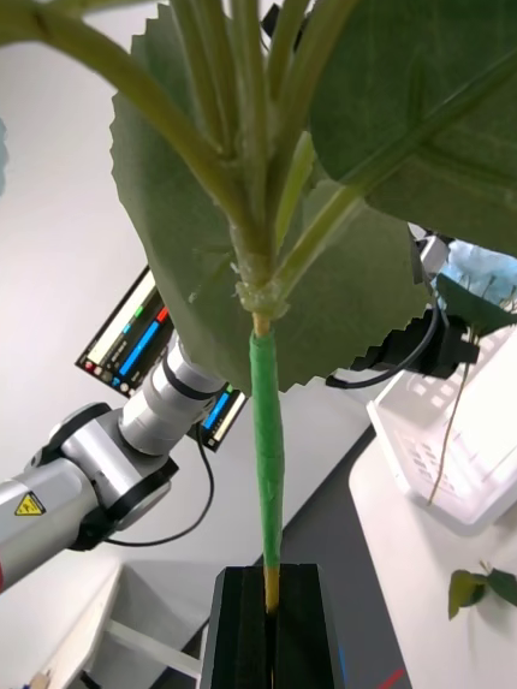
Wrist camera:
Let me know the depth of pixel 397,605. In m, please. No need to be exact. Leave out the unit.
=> 0.67
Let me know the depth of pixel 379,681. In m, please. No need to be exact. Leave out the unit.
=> 1.59
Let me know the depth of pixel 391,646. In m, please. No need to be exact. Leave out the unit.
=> 1.63
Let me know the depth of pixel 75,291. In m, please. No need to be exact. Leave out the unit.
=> 2.25
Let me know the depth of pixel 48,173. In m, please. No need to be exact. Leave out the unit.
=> 2.11
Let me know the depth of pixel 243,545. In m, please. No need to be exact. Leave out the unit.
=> 2.82
